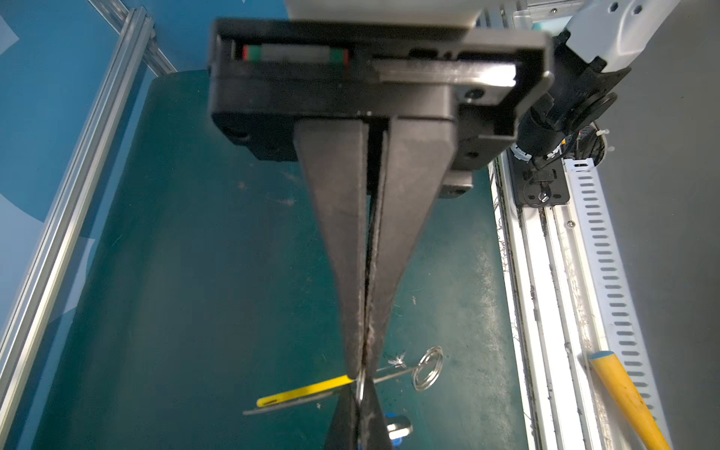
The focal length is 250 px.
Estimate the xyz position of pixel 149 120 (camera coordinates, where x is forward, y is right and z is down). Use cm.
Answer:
(53.7, -44.1, -24.0)

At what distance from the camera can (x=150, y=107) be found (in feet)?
1.799

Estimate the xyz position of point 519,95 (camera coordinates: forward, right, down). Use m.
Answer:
(0.080, 0.052, -0.043)

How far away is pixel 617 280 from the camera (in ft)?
1.095

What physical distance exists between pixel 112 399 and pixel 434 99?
0.558m

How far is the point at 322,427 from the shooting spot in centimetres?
32.8

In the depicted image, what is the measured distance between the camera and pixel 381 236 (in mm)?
78

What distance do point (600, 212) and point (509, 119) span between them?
0.405m

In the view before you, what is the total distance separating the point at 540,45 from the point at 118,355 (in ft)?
1.903

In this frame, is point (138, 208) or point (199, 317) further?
point (138, 208)

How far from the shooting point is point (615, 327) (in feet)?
1.044

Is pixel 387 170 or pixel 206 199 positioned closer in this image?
pixel 387 170

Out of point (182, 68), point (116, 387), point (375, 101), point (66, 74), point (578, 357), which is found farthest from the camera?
point (182, 68)

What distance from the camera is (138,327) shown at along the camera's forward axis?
0.404 meters

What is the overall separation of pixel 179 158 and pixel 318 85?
0.554 metres

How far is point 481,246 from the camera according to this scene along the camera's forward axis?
14.54 inches

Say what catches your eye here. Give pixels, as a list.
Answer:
- blue-tagged key (394, 427)
- silver split ring (429, 368)
- yellow sleeve (308, 390)

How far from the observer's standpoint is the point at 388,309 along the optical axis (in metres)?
0.084
